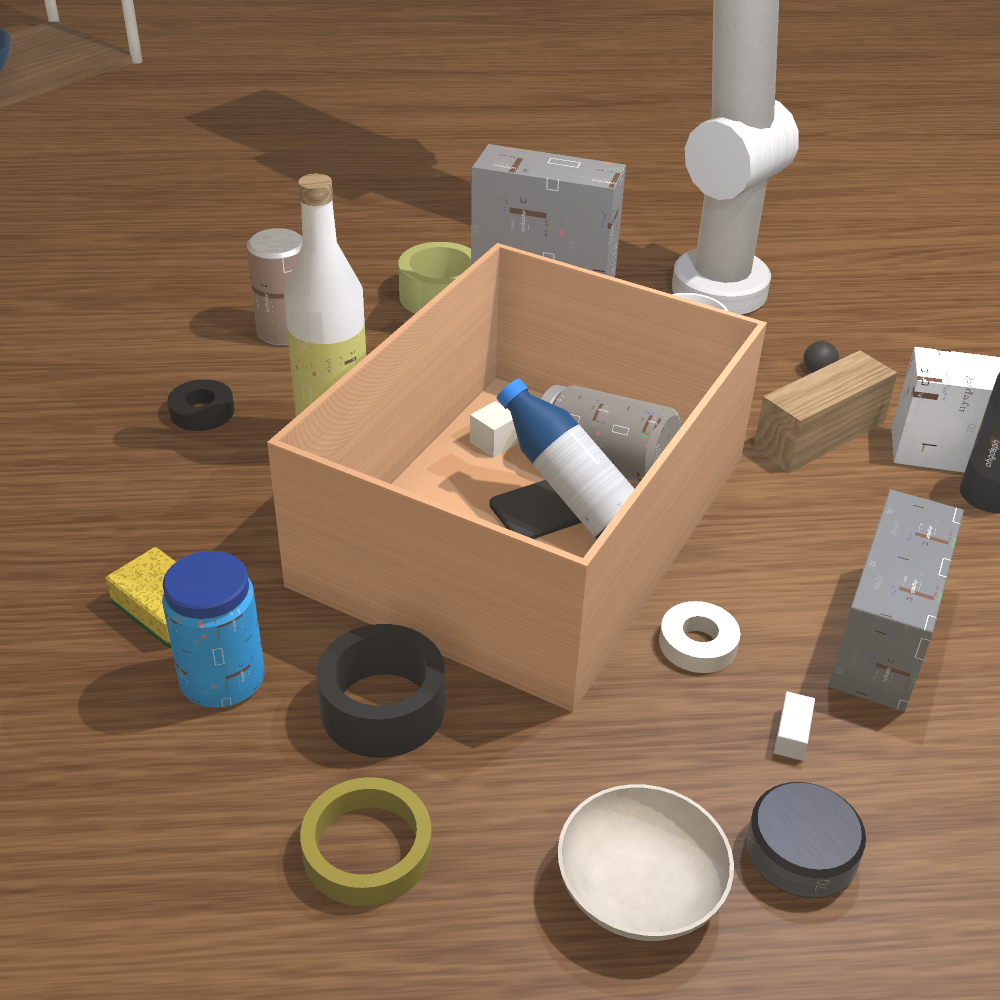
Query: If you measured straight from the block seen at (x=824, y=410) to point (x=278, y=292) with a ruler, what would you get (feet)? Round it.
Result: 2 feet
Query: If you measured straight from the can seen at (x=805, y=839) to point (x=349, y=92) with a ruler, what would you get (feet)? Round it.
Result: 5 feet
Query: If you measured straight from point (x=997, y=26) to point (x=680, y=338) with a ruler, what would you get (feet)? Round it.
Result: 5 feet
